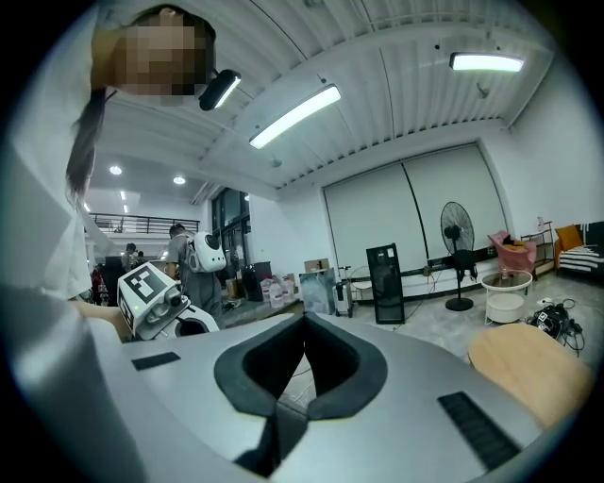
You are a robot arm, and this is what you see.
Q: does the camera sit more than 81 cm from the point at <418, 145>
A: yes
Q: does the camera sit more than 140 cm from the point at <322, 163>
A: yes
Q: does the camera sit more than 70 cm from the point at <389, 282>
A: yes
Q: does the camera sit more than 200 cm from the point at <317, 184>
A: yes
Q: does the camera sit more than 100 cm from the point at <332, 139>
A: yes
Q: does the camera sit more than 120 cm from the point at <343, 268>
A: yes
